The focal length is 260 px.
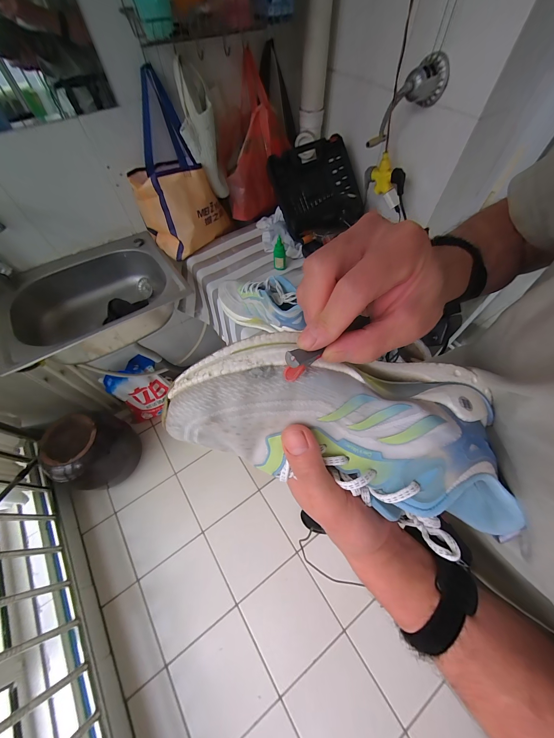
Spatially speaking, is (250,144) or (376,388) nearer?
(376,388)

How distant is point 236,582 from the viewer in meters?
1.10

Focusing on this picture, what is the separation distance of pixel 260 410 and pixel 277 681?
1345 millimetres

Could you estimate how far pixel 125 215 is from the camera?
0.86 metres

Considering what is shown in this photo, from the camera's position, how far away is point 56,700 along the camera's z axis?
2.385 feet

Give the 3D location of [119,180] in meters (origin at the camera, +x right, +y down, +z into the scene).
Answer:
(-0.470, -0.562, 0.781)

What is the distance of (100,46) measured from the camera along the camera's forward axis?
1.963 ft

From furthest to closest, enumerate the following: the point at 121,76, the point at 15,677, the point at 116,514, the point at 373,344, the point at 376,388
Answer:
1. the point at 116,514
2. the point at 15,677
3. the point at 121,76
4. the point at 376,388
5. the point at 373,344

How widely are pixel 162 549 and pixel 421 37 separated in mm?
1980

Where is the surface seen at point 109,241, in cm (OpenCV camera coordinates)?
(-56.0, -42.6, 87.6)

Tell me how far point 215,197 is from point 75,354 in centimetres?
62.0

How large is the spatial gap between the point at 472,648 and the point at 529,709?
38 mm

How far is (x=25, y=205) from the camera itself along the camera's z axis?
0.72 metres

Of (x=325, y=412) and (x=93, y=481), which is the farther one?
(x=93, y=481)

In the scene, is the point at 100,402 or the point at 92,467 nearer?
the point at 92,467

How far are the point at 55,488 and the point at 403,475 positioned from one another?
4.570ft

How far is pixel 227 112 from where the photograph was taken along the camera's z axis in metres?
0.79

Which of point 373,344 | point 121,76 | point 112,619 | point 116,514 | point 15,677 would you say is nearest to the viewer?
point 373,344

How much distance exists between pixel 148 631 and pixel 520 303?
160.2cm

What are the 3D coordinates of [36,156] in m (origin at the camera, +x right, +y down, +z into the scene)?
(-0.611, -0.539, 0.665)

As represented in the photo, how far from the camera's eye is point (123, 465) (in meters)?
1.22

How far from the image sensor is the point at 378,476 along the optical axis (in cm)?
18.8

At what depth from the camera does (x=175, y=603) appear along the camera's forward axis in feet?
4.14
